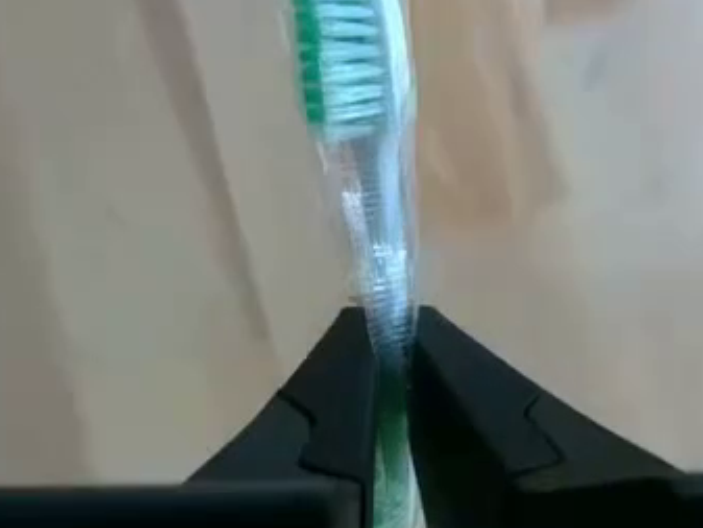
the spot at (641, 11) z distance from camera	18.1 centimetres
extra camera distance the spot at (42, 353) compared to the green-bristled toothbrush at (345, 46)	5.1 centimetres
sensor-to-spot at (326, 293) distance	16.2 centimetres
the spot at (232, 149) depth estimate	16.0 centimetres
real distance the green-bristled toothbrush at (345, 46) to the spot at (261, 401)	8.9 centimetres
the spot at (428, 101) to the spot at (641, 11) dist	6.7 centimetres
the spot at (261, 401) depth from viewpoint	15.7 centimetres
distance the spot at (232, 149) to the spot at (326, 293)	4.1 centimetres
